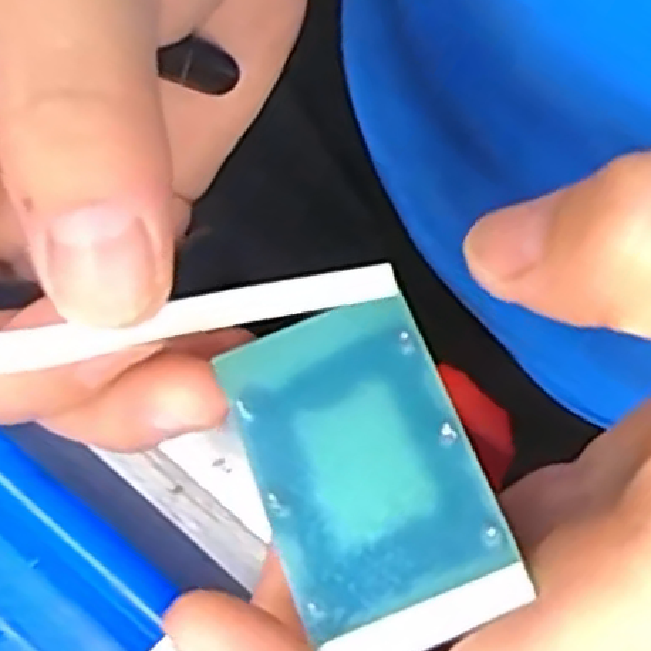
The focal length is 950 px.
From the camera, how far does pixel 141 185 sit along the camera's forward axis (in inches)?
4.83

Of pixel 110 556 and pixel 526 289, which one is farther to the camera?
pixel 110 556

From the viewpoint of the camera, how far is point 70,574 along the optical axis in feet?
0.678

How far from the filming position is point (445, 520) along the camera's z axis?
12.7 cm

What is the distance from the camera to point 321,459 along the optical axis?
0.438 ft

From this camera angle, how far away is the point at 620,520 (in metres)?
0.120

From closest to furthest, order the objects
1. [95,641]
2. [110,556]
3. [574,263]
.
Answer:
1. [574,263]
2. [110,556]
3. [95,641]

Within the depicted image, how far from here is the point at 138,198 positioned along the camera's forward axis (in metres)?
0.123

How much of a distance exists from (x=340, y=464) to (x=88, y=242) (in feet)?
0.148

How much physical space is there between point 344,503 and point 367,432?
11mm

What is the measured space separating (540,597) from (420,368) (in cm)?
3.6

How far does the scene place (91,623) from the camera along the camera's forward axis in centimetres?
21.7

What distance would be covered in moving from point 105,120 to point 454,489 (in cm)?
6.6

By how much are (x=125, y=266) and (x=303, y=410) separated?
33 mm

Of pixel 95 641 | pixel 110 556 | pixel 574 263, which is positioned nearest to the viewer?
pixel 574 263

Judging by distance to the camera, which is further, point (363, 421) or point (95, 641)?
point (95, 641)

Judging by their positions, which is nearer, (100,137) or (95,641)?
(100,137)

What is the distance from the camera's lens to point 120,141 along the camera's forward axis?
0.120 meters

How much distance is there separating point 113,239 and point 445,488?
55 millimetres

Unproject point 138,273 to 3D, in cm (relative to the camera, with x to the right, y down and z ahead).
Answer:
(-2.4, -0.7, 12.3)

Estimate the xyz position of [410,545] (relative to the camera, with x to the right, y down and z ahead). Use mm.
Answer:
(11, 29, 127)

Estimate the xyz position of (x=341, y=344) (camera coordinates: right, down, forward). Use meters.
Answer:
(0.002, 0.003, 0.140)

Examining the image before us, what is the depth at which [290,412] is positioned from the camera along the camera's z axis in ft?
0.450
